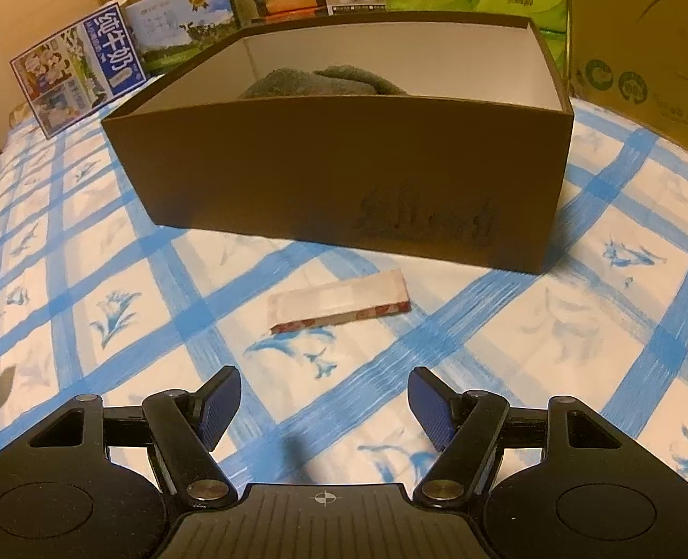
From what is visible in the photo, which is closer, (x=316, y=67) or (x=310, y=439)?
(x=310, y=439)

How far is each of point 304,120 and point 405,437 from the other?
0.598 ft

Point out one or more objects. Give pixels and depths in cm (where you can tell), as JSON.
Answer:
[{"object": "small flat red-and-white packet", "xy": [338, 301], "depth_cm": 25.0}, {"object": "large cardboard box", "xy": [668, 25]}, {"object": "brown open box", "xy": [353, 165], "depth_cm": 23.2}, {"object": "grey towel", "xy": [325, 79], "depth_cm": 29.9}]

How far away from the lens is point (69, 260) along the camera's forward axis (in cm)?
34.4

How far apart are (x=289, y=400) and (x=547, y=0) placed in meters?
0.525

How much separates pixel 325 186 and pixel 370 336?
98 mm

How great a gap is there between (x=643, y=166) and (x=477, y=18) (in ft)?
0.727

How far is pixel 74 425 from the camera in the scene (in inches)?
2.89

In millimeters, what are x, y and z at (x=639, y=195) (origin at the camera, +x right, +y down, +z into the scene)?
(264, -74, 279)

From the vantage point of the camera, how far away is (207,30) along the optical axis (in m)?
0.697

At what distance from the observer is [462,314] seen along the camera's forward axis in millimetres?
237

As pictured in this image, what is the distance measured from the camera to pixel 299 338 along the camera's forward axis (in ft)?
0.805

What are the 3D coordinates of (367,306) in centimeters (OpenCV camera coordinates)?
(1.4, 1.6, 24.2)

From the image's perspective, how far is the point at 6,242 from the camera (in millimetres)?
407

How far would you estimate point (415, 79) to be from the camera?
0.402 m

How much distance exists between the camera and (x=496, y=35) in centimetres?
33.1

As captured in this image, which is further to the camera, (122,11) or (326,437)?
(122,11)

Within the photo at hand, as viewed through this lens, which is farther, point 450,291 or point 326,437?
point 450,291
